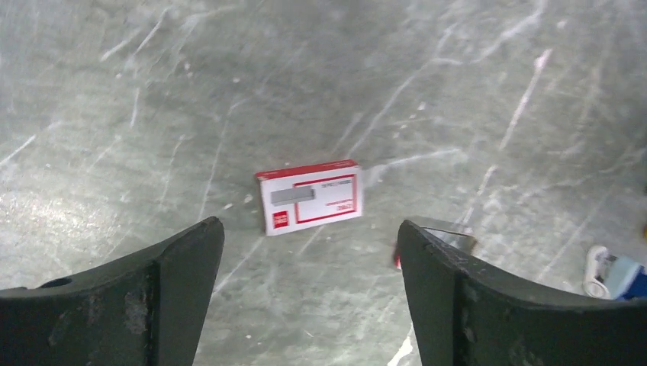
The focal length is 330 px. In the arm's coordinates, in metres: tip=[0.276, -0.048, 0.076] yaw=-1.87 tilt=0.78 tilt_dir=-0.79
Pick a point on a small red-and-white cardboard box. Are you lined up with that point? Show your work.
Small red-and-white cardboard box: pixel (313, 194)
Going straight down, the gripper lands at: (273, 195)
Error right in the image ≈ 0.027 m
Error up in the image ≈ -0.001 m
Image right, in the arm's axes = (cos(yaw), sin(yaw)) = (cos(-1.87), sin(-1.87)) = (-0.295, -0.956)
Image up, in the arm's axes = (-sin(yaw), cos(yaw)) = (0.956, -0.295)
Move = error right × image right + error up × image up = 0.027 × (-0.295, -0.956) + (-0.001) × (0.956, -0.295) = (-0.009, -0.026) m
New position = tip + move = (0.276, -0.048) + (-0.009, -0.026) = (0.267, -0.074) m
Length of the move = √((-0.009)² + (-0.026)²) = 0.028 m
Lined up (within 0.02 m)? 0.028 ≥ 0.02, so no
